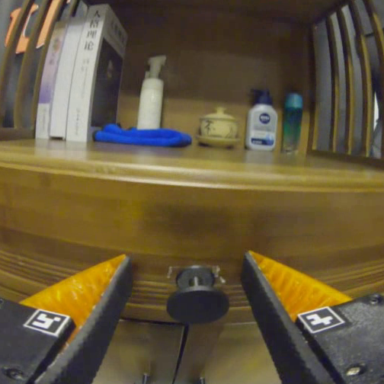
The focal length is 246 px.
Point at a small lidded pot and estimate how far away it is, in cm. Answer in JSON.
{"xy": [219, 128], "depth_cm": 52.5}
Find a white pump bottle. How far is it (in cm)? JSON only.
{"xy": [150, 97], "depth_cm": 52.4}
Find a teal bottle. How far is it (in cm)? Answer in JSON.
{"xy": [293, 121], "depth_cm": 56.4}
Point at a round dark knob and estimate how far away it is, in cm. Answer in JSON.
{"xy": [196, 298], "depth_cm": 11.7}
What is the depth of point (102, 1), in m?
0.451
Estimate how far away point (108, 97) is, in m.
0.509
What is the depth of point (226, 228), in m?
0.154
